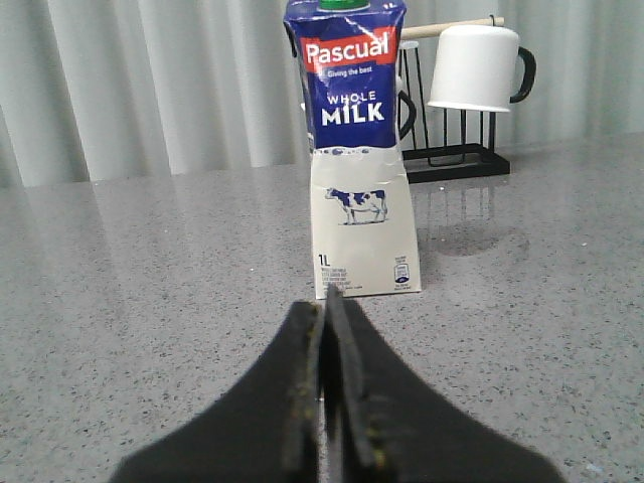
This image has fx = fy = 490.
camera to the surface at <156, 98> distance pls 76 cm
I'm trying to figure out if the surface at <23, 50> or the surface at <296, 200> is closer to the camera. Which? the surface at <296, 200>
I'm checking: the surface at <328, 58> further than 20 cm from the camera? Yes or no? yes
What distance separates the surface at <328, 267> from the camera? 34 cm
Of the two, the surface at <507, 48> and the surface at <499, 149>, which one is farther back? the surface at <499, 149>
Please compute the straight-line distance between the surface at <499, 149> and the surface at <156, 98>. 53 cm
